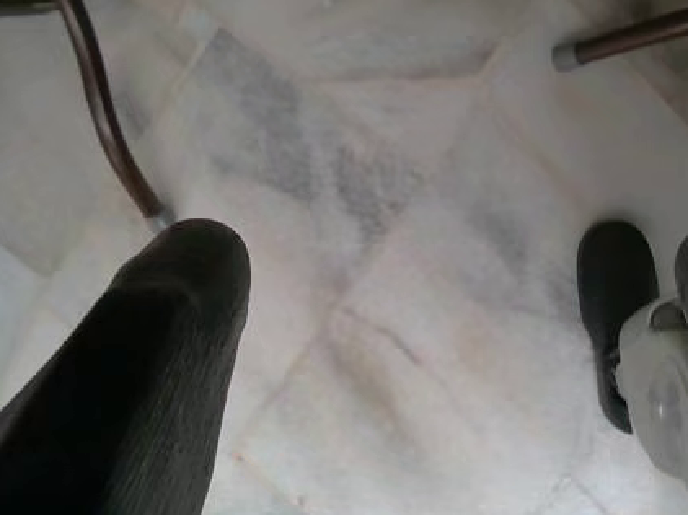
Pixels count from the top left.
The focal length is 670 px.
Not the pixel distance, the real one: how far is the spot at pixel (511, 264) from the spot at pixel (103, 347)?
Around 559 mm
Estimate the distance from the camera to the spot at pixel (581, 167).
Around 580 mm
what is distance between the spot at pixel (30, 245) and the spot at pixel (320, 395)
Around 338 mm
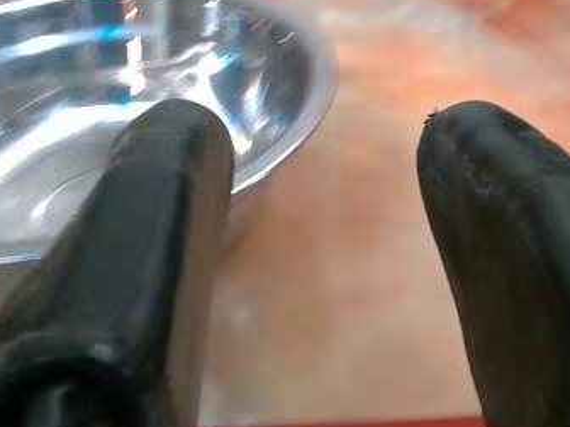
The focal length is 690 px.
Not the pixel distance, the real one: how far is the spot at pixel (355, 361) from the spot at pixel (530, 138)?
Around 97 mm
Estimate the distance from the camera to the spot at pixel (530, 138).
Around 80 mm
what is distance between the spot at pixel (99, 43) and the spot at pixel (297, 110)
Around 90 mm
